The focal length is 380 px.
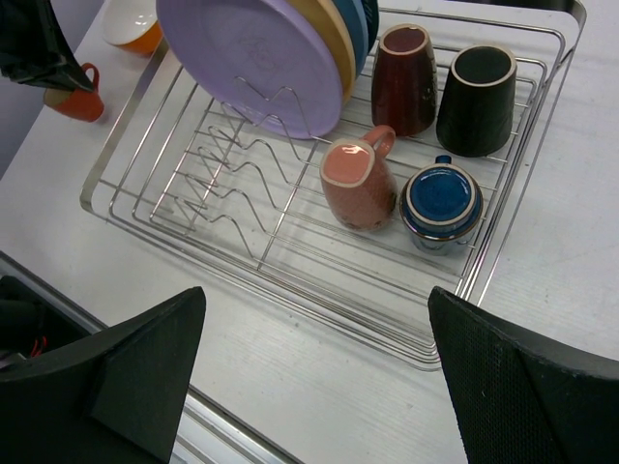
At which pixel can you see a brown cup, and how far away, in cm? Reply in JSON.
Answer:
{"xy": [404, 77], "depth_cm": 33.0}

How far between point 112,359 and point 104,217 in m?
0.516

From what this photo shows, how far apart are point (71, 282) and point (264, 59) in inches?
15.85

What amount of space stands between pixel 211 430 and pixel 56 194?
0.430m

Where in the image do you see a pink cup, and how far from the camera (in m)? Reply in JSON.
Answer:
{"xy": [356, 184], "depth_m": 0.300}

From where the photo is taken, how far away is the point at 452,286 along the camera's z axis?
367mm

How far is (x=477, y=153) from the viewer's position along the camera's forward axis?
356 millimetres

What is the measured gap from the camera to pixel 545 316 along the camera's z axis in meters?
0.336

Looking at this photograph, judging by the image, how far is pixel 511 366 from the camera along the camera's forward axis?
0.276ft

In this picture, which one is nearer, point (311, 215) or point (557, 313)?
point (557, 313)

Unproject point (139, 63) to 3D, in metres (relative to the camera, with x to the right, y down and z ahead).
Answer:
(-0.278, -0.274, 0.589)

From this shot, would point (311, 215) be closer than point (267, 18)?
No

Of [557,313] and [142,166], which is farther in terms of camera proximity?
[142,166]

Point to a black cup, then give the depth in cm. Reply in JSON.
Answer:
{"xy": [476, 97], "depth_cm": 30.5}

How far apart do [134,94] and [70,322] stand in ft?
0.992

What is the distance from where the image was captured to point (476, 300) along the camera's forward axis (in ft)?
1.172

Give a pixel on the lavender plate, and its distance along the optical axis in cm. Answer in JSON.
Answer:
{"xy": [247, 58], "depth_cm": 38.2}

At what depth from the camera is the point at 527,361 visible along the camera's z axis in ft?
0.255

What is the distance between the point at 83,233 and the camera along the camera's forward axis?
53.6 centimetres

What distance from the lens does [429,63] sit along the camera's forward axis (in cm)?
33.0

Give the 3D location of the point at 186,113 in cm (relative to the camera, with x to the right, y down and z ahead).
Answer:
(-18.4, -17.5, 53.1)

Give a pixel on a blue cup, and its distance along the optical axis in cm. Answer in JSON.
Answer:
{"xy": [441, 201], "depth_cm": 28.6}
